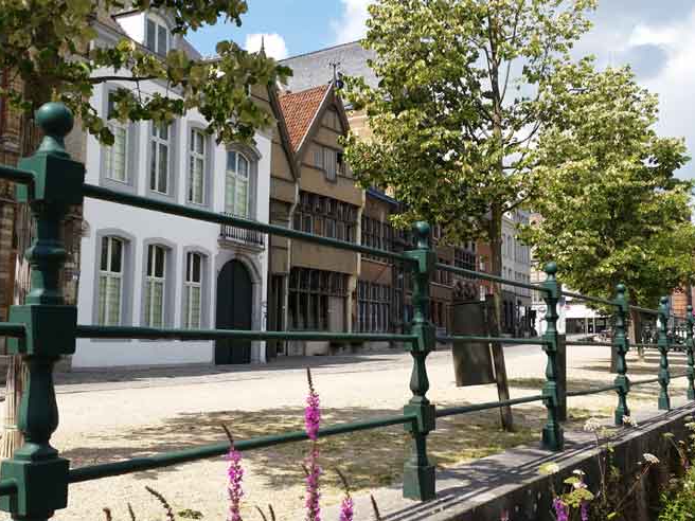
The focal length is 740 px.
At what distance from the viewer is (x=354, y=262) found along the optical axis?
105 ft

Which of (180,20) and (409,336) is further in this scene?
(180,20)

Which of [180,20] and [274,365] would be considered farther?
[274,365]

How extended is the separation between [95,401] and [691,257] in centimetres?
1899

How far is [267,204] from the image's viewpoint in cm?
2500

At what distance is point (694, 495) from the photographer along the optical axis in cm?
570

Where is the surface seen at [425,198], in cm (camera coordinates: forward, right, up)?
(944, 100, 79)

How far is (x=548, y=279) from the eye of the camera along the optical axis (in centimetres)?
598

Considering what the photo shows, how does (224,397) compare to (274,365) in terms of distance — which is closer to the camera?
(224,397)

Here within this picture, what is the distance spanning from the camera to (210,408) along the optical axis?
32.2 ft

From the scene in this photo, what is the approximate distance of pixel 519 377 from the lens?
654 inches

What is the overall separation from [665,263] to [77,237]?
51.8 feet

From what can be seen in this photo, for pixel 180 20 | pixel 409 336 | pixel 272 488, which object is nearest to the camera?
pixel 409 336

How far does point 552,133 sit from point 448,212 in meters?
1.69

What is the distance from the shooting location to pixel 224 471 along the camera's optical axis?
5327 millimetres

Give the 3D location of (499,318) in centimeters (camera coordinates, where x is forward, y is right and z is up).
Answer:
(947, 196, -75)

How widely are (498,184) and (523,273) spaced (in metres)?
65.1

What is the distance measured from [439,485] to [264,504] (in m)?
1.01

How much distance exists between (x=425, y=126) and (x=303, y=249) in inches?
765

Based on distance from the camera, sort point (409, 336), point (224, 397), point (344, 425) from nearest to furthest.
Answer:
point (344, 425), point (409, 336), point (224, 397)

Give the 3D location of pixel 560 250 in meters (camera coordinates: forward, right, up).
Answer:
(19.92, 5.81, 0.27)

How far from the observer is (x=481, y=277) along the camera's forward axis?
4837mm

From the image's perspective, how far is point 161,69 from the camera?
627 cm
